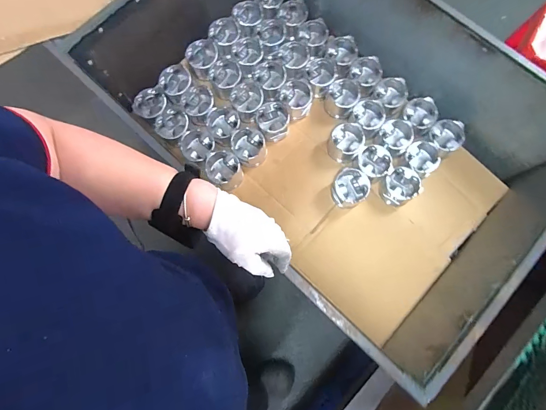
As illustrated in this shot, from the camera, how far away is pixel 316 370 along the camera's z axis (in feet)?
4.197

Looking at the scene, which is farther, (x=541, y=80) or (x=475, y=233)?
(x=475, y=233)

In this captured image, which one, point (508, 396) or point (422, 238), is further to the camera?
point (422, 238)

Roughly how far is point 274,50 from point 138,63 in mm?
431

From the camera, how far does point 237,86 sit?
97.4 centimetres

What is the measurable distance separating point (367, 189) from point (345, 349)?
762mm

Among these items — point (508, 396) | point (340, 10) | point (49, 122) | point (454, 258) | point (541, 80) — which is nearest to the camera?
point (49, 122)

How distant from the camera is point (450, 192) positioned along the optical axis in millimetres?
975

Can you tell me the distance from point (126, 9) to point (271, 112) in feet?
1.522

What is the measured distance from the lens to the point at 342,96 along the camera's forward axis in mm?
1006

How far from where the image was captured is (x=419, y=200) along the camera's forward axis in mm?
963

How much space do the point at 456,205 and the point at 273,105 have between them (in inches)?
26.99

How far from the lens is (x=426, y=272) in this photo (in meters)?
0.910

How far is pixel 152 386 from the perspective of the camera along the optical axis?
197 mm

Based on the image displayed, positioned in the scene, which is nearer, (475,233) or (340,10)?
(475,233)

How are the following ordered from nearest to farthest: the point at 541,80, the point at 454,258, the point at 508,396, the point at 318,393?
the point at 508,396 → the point at 541,80 → the point at 454,258 → the point at 318,393

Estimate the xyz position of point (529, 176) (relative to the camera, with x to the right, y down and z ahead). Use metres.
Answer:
(0.809, -0.090, 0.899)

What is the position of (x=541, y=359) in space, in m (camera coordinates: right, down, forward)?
(0.442, 0.255, 0.457)

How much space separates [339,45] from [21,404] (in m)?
1.143

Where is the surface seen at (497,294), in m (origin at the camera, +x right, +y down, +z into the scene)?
(0.460, 0.183, 0.578)

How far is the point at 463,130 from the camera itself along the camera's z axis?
2.979 feet

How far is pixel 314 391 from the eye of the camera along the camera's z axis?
124.0cm

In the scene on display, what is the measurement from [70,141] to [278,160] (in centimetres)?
70.6
